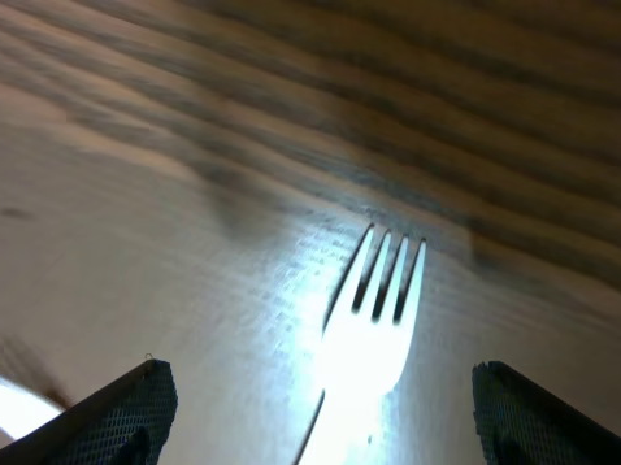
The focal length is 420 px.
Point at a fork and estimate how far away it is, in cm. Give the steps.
Pixel: (365, 339)
Endpoints: (323, 340), (403, 365)
Apparent span = √((403 − 323)² + (365 − 340)²) = 84 px
Physical span ≈ 2.8 cm
Depth = focal length × physical span / apparent span = 420 × 2.8 / 84 = 14.0 cm
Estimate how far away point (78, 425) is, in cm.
6.4
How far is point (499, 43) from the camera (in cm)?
10.5
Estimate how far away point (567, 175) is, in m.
0.113
